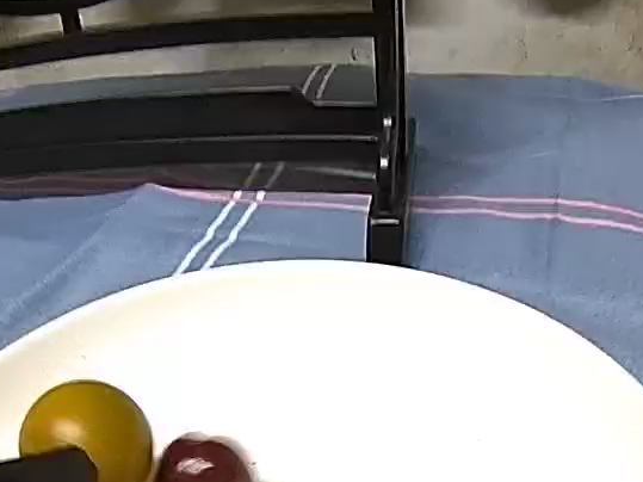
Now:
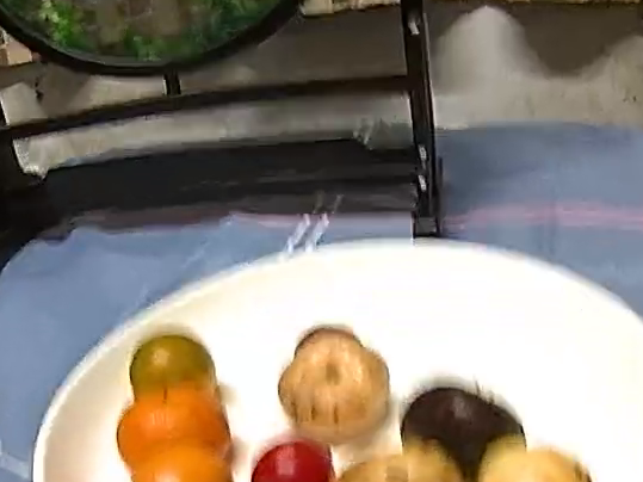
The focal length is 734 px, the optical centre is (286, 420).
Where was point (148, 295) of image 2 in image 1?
[25, 299]
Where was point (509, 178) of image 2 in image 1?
[500, 153]
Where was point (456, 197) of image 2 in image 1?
[430, 168]
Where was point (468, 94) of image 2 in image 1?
[450, 30]
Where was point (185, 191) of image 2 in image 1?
[86, 155]
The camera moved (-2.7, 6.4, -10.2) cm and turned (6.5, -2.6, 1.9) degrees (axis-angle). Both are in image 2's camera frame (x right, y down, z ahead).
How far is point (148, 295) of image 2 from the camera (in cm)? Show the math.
In image 1: (25, 299)
Lens distortion: too large to triangulate
Depth ≈ 43.1 cm
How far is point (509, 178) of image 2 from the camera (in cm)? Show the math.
In image 1: (500, 153)
Lens distortion: too large to triangulate
Depth ≈ 50.2 cm
